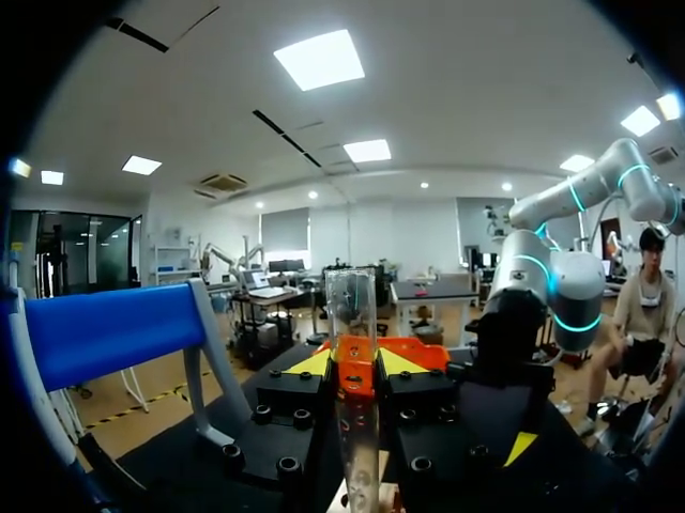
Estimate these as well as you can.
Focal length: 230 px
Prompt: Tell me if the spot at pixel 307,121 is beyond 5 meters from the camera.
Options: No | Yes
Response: No

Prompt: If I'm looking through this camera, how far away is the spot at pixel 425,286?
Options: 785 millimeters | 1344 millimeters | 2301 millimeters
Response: 2301 millimeters

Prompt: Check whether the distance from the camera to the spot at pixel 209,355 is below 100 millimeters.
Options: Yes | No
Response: No

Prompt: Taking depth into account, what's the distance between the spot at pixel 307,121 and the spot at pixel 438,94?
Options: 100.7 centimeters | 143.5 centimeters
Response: 143.5 centimeters

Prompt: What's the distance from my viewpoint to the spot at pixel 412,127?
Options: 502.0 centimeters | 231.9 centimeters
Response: 231.9 centimeters

